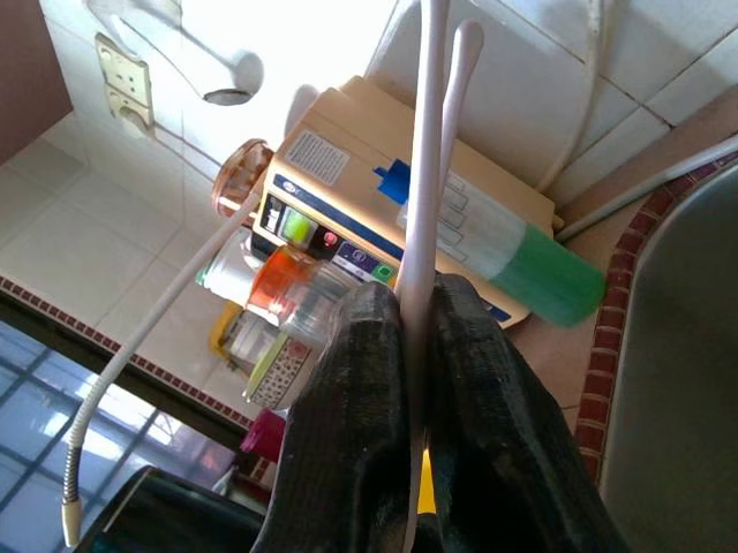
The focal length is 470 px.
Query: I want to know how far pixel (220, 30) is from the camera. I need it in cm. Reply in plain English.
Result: Maybe 55.0 centimetres.
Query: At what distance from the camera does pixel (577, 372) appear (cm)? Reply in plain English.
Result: The camera is 34.7 centimetres from pixel (577, 372).
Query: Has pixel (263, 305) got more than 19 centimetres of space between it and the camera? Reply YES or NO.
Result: YES
